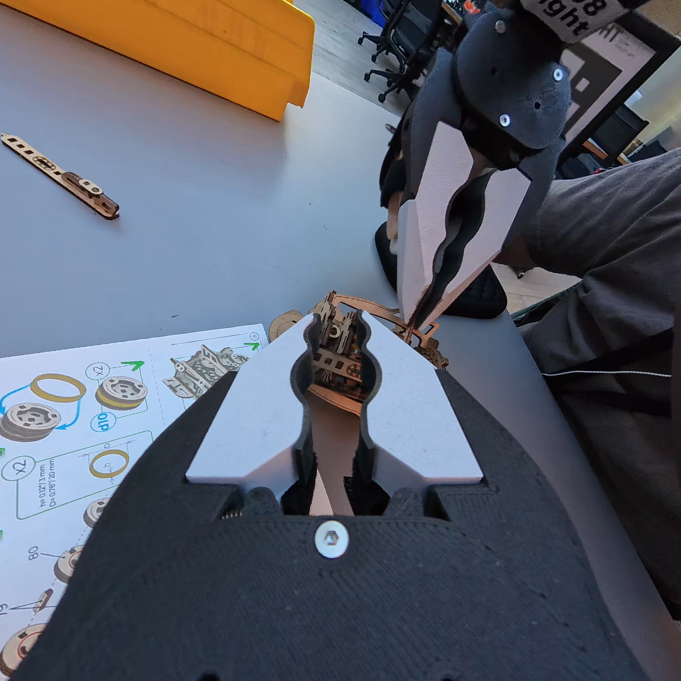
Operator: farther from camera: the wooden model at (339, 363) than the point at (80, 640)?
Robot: yes
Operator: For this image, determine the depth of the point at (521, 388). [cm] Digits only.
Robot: 31.5
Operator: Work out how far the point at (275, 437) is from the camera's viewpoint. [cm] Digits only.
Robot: 7.3
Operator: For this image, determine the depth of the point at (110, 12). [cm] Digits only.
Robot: 25.5
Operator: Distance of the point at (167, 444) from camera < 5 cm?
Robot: no
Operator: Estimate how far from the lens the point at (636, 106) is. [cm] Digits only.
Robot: 318.8
